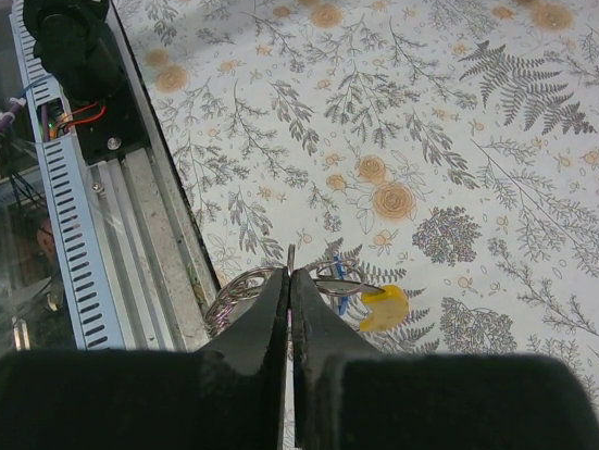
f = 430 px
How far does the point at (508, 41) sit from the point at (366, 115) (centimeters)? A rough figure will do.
It's about 19 centimeters.
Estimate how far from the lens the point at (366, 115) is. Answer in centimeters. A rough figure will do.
About 45 centimeters from the camera.
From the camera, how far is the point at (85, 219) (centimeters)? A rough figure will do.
Depth: 42 centimeters.
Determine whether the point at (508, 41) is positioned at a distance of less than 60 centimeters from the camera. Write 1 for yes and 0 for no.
1
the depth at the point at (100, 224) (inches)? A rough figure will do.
Maybe 16 inches.
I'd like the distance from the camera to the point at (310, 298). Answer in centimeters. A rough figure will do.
Looks like 11 centimeters.
